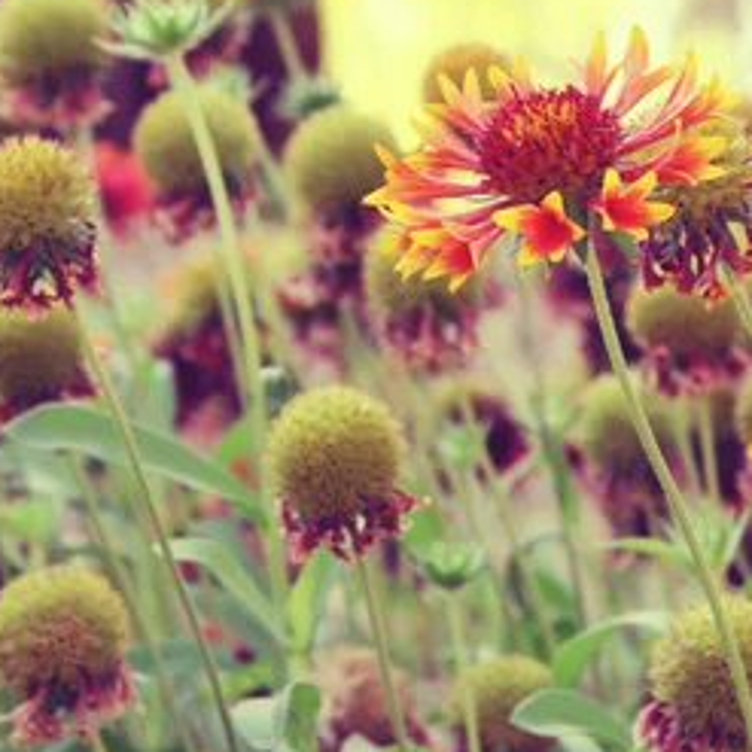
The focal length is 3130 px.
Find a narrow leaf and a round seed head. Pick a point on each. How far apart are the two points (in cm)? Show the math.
Narrow leaf: at (114, 452), depth ≈ 61.2 cm
Round seed head: at (707, 665), depth ≈ 55.3 cm
Gap in the image plane ≈ 11.8 cm
Depth gap = 61.2 - 55.3 = 5.9 cm
Straight-line distance = sqrt(gap in the image plane^2 + depth gap^2) = sqrt(11.8^2 + 5.9^2) = 13.2 cm
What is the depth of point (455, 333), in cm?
67.4
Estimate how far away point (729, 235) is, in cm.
52.2
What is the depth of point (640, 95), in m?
0.527
